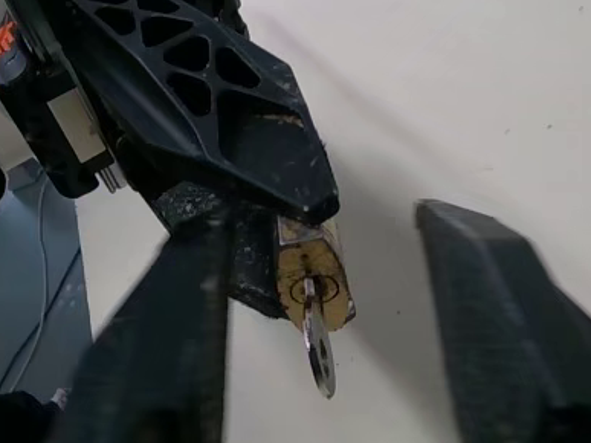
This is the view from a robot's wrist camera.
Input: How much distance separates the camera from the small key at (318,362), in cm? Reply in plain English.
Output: The small key at (318,362) lies at roughly 10.0 centimetres from the camera.
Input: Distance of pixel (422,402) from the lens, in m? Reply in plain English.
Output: Pixel (422,402) lies at roughly 0.173 metres from the camera.
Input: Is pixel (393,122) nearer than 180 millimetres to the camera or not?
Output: No
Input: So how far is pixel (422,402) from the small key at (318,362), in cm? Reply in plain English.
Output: Pixel (422,402) and the small key at (318,362) sit about 8.4 centimetres from each other.
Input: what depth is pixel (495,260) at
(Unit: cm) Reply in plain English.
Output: From the viewpoint of this photo, pixel (495,260) is 7.6 centimetres away.
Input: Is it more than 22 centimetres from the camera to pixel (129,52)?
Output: No
